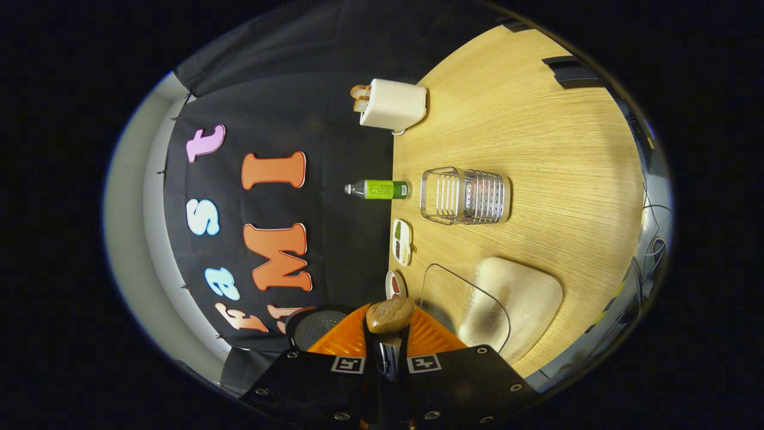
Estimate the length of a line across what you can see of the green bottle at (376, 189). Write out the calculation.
True size ≈ 19.2 cm
Endpoints: (345, 189), (408, 189)
Size in pixels = 408 - 345 = 63 px
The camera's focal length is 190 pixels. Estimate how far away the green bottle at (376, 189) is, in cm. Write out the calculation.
Distance = focal length × true size / size in pixels = 190 × 19.2 / 63 = 57.9 cm
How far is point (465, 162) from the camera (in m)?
0.33
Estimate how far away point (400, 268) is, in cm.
75.2
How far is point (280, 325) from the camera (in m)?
0.84
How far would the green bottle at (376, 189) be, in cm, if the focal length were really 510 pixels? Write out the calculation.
Distance = focal length × true size / size in pixels = 510 × 19.2 / 63 = 155.4 cm
